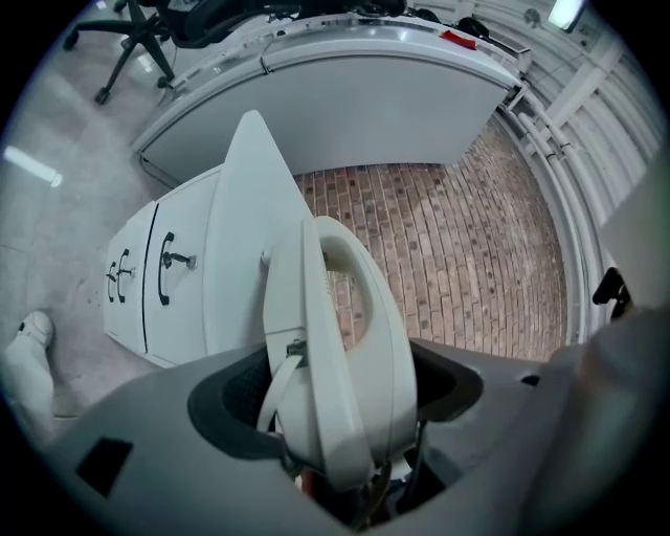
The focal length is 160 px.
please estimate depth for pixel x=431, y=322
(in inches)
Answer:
Approximately 24.2 in.
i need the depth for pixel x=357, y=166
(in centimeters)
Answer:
Approximately 76.5 cm.
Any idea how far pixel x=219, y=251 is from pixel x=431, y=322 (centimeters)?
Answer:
Approximately 77.0 cm.
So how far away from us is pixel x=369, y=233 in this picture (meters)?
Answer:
Approximately 0.704 m.
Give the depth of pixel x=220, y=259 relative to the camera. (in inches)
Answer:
Approximately 4.0 in.
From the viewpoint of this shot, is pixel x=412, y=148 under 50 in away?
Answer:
Yes.
